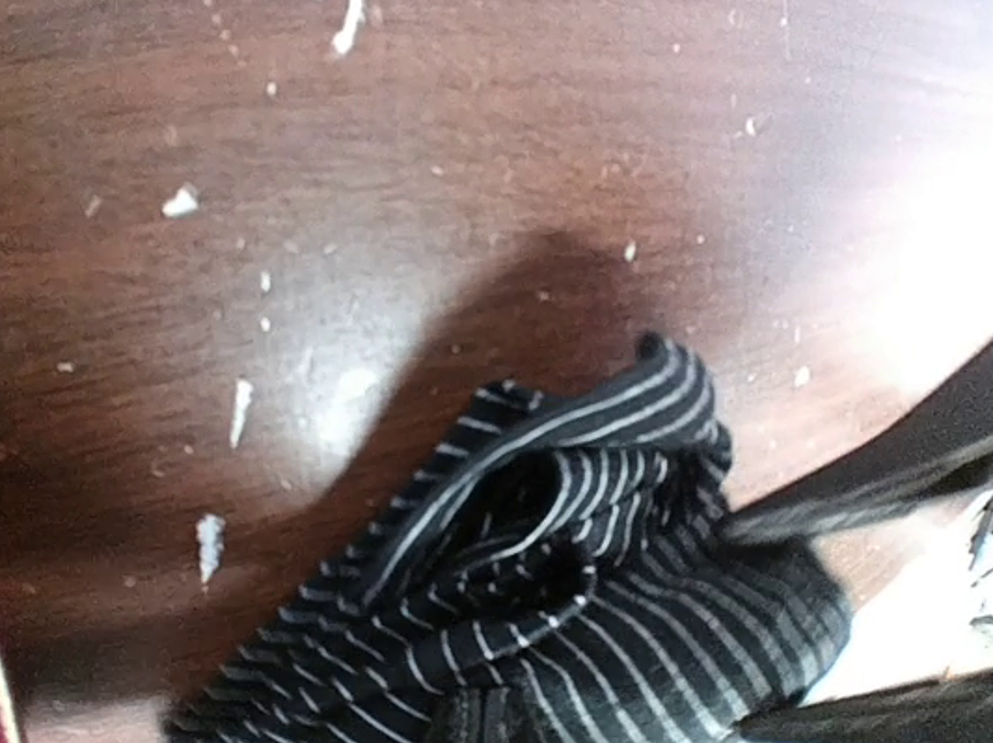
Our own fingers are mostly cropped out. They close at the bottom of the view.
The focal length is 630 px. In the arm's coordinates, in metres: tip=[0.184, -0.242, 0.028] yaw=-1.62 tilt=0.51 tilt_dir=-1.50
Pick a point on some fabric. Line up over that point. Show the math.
Fabric: pixel (548, 563)
Where the gripper would land: (417, 625)
Offset right in the picture ≈ 0.019 m
Offset up in the picture ≈ 0.018 m
Picture right, in the arm's axes = (cos(yaw), sin(yaw)) = (cos(-1.62), sin(-1.62)) = (-0.049, -0.999)
Picture up, in the arm's axes = (-sin(yaw), cos(yaw)) = (0.999, -0.049)
Move = offset right × picture right + offset up × picture up = 0.019 × (-0.049, -0.999) + 0.018 × (0.999, -0.049) = (0.017, -0.020) m
Goal = tip + move = (0.184, -0.242) + (0.017, -0.020) = (0.201, -0.262) m
Length of the move = √(0.017² + (-0.020)²) = 0.026 m
Lined up to begin with (within 0.02 m)? 0.026 ≥ 0.02, so no
